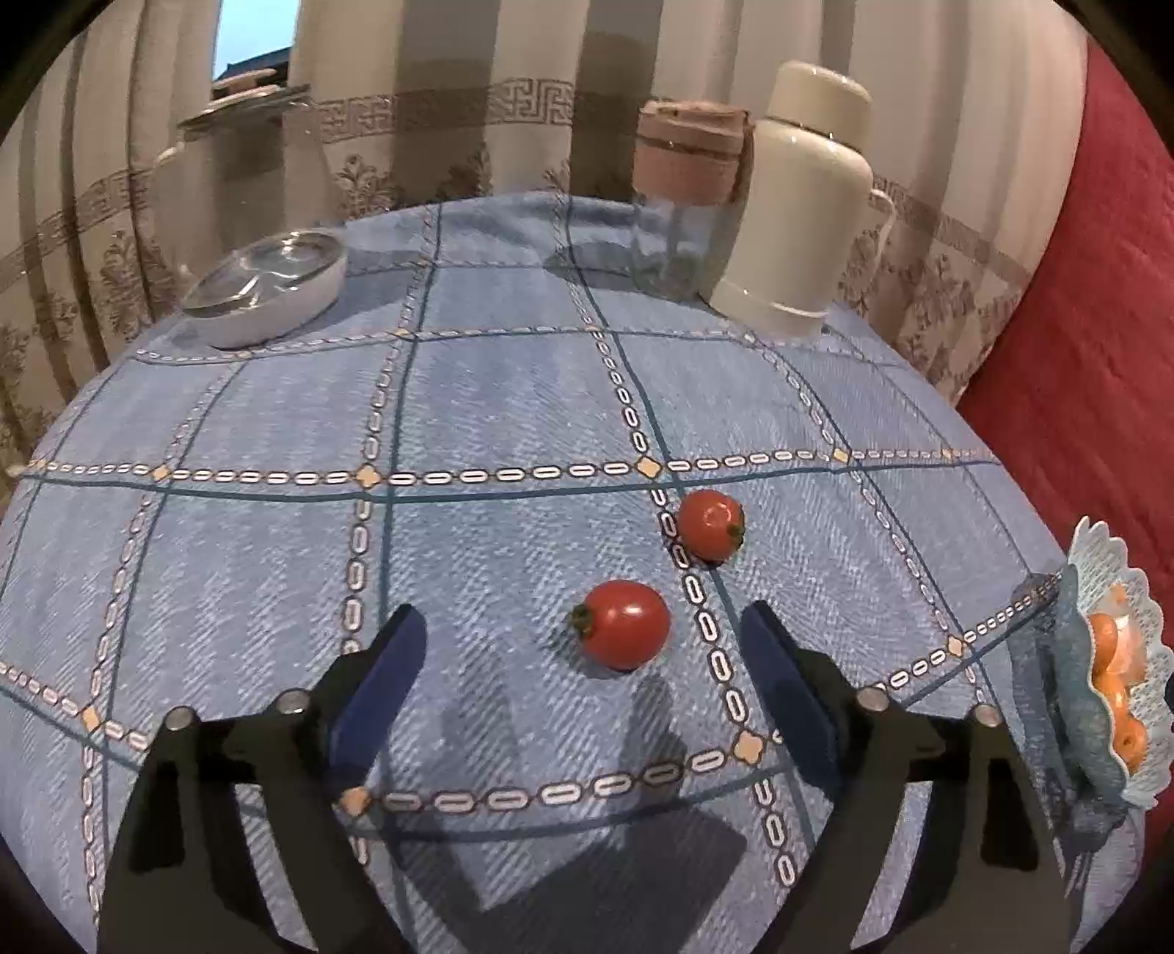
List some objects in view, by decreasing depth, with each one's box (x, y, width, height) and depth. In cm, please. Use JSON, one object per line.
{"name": "glass jar", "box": [630, 101, 116, 200], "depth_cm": 26.4}
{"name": "cream thermos jug", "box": [703, 61, 193, 277], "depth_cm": 25.6}
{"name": "red cherry tomato", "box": [677, 489, 68, 74], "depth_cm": 16.7}
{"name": "red cherry tomato", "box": [569, 580, 102, 91], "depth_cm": 12.9}

